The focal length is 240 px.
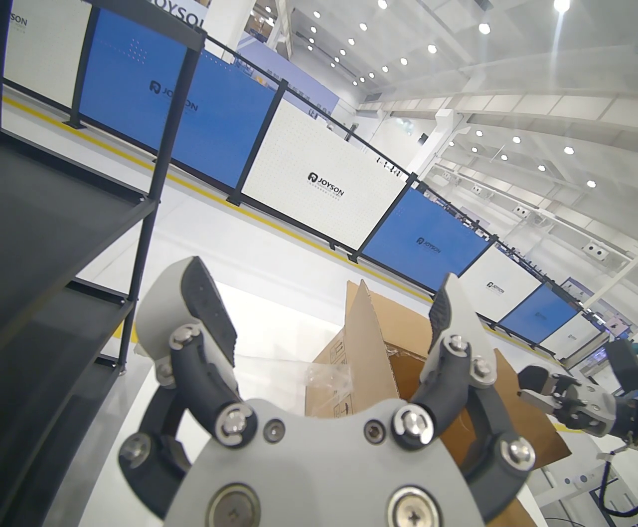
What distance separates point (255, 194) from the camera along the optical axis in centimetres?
242.6

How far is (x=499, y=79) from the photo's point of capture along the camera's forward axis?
14.648 feet

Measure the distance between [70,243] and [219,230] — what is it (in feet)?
5.616

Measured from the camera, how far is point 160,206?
5.917ft

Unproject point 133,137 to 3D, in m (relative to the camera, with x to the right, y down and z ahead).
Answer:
(-1.730, -1.125, 2.028)

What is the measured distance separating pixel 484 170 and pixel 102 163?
7.769 meters

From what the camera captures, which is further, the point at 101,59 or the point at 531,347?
the point at 531,347

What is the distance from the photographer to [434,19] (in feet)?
12.568

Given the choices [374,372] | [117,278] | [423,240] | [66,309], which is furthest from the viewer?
[423,240]

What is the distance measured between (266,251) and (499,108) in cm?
590.6

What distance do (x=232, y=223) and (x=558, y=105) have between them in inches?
238.26

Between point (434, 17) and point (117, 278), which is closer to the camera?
point (117, 278)

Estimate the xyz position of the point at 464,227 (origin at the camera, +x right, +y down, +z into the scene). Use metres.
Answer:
(1.647, -0.428, 2.813)

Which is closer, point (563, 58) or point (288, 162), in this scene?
point (288, 162)

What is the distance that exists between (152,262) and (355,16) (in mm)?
6183

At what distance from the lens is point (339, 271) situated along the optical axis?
2527 mm

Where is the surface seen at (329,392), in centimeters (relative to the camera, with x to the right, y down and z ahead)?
(0.7, 22.6, 41.5)

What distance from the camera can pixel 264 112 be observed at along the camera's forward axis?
2.079 m

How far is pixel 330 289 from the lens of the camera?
216.6cm

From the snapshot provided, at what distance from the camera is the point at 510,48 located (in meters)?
3.781

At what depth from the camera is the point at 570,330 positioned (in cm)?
399.3

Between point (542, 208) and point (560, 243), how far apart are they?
100.0 cm

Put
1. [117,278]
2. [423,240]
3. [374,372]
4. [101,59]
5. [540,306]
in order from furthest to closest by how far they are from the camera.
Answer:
[540,306] > [423,240] > [101,59] > [117,278] > [374,372]
